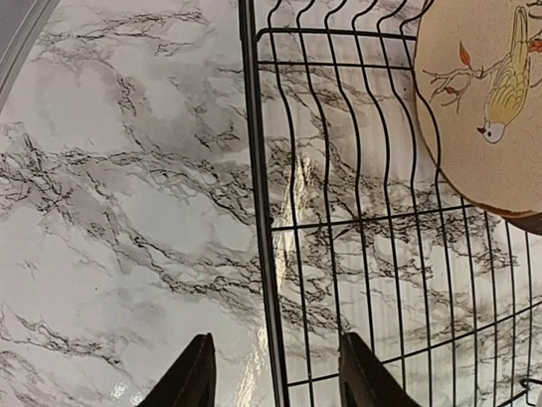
Would you disagree or agree with calling it a mistake to say the bird at pixel [509, 88] is right of the gripper from the camera's view?
Disagree

If the left side of the image is trimmed away right up to the gripper, is the bird at pixel [509, 88] removed?
No

Hit the tan plate at pixel [500, 59] from its left side, as seen in the image: would it move toward the picture's middle?
No

